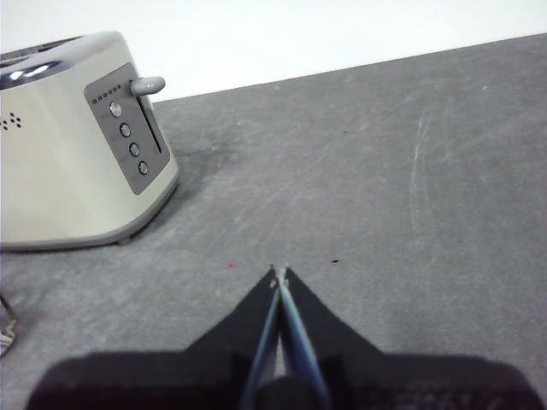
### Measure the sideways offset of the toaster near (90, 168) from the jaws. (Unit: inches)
For the toaster near (90, 168): 6.6 in left.

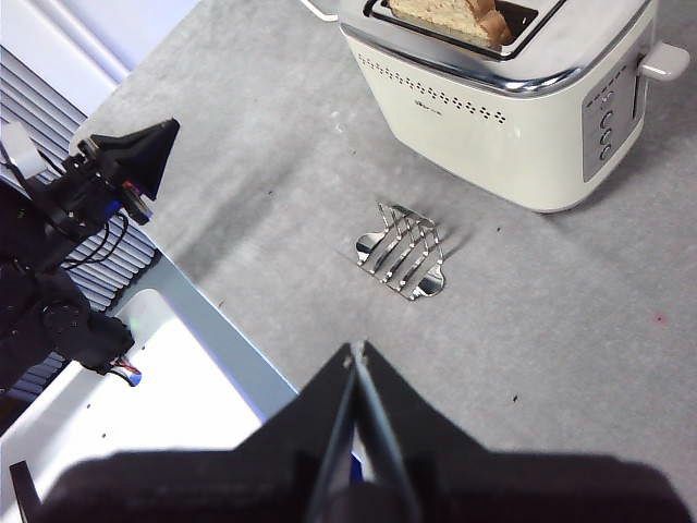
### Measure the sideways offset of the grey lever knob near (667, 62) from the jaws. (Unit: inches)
For the grey lever knob near (667, 62): 8.6 in right.

